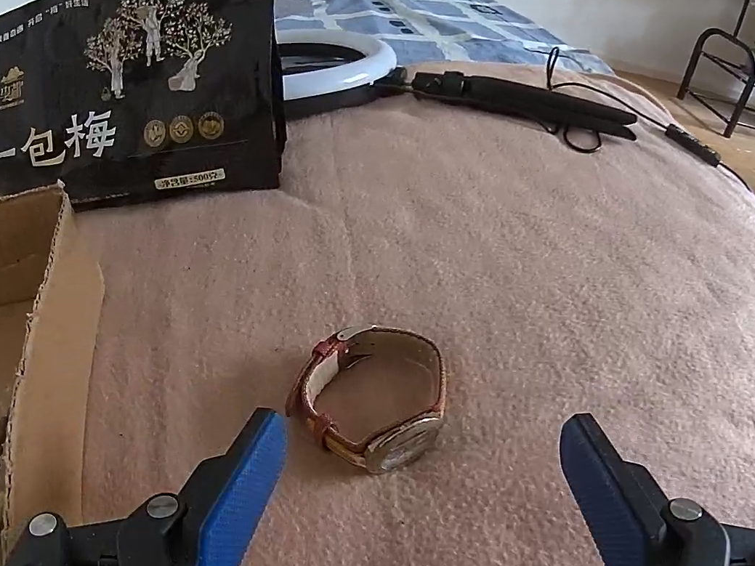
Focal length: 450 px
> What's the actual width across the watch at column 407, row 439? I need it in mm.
56
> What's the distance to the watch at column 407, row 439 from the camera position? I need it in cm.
15.5
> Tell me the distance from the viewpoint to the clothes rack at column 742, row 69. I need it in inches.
51.3
